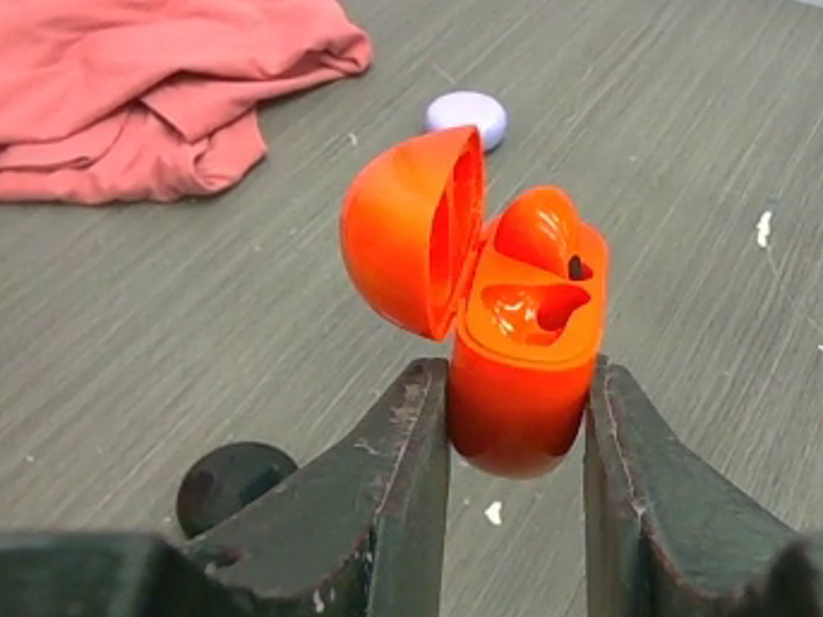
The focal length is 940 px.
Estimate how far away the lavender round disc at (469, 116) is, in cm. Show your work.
True span ≈ 4.7 cm
Edges: (431, 104), (504, 128)
Apparent span = sqrt((504 - 431)^2 + (128 - 104)^2) = 77 px
Distance from the camera = focal length * true span / apparent span = 940 * 4.7 / 77 = 57.4 cm
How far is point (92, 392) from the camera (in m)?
0.419
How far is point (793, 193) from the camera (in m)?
0.546
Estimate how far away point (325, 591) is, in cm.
5.9
